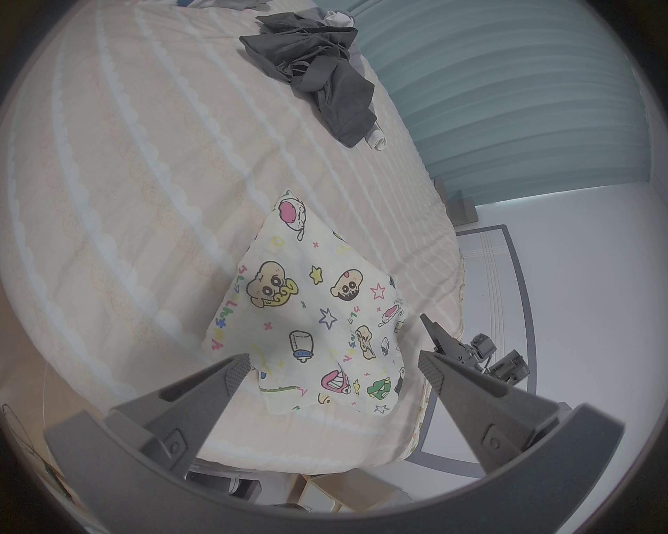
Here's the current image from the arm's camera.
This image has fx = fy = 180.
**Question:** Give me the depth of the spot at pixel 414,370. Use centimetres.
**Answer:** I'd say 44.0 centimetres.

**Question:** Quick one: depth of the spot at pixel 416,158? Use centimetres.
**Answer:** Estimated at 86.9 centimetres.

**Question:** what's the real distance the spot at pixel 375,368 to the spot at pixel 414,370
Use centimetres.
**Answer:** I'd say 31.1 centimetres.

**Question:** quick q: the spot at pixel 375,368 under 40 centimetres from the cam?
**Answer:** yes

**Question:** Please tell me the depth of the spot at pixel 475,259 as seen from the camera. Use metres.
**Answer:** 0.986 metres from the camera.

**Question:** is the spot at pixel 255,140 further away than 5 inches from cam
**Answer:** yes

